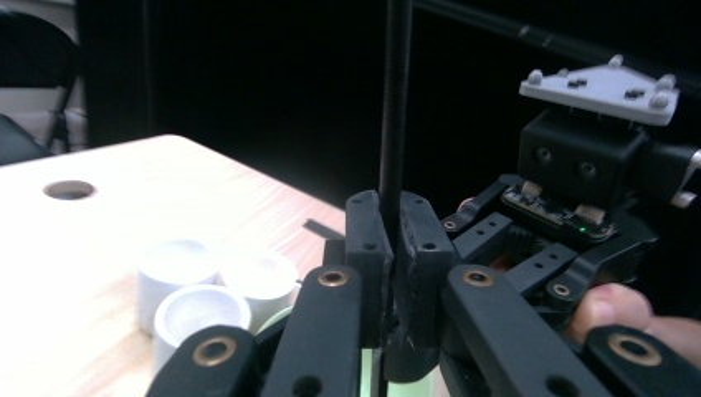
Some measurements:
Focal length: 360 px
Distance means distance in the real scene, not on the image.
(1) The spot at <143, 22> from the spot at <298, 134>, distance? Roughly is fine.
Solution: Somewhere around 0.7 m.
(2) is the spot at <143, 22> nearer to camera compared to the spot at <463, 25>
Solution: no
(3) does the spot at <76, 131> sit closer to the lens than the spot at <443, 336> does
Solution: no
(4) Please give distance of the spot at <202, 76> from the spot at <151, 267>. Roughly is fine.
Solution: Estimated: 1.3 m.
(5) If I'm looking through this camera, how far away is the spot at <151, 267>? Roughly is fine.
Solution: 0.3 m from the camera.
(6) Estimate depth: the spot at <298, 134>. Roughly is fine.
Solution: I'd say 1.3 m.
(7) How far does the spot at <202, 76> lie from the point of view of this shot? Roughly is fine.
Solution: The depth is 1.4 m.
